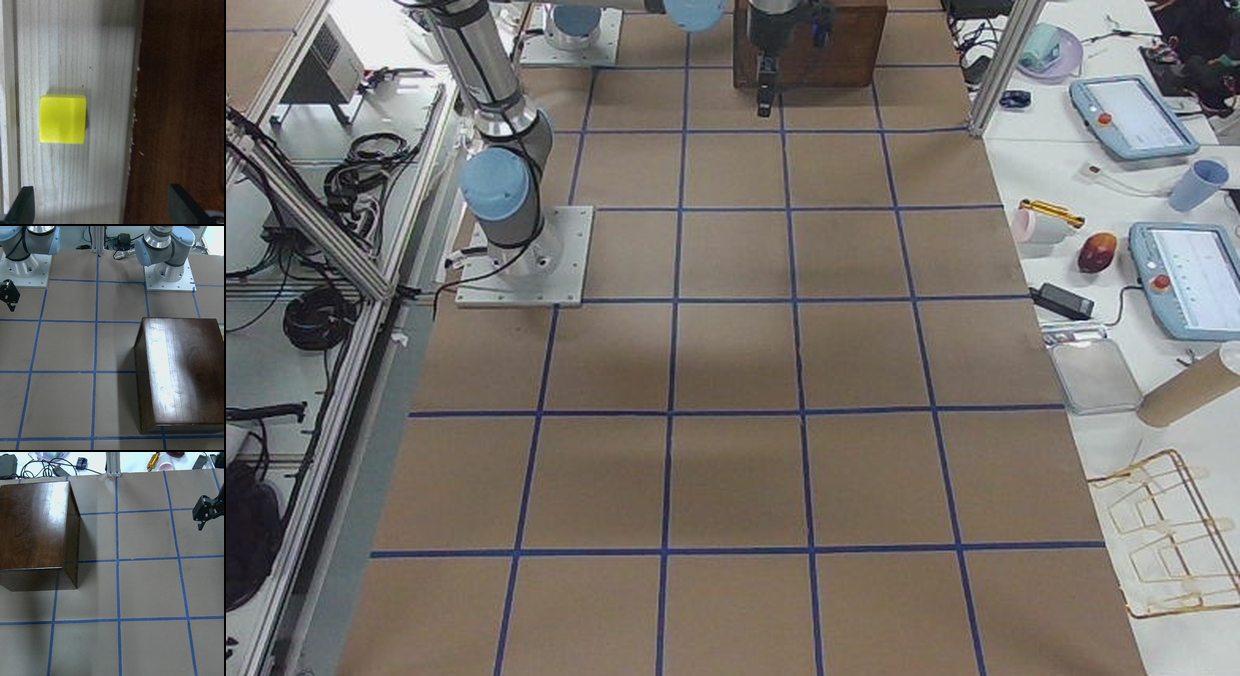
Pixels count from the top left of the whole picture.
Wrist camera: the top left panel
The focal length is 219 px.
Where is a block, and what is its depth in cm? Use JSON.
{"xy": [63, 119], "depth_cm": 23.1}
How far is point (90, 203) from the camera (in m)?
0.30
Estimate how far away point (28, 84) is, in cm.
27.3
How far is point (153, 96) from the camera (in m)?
0.19
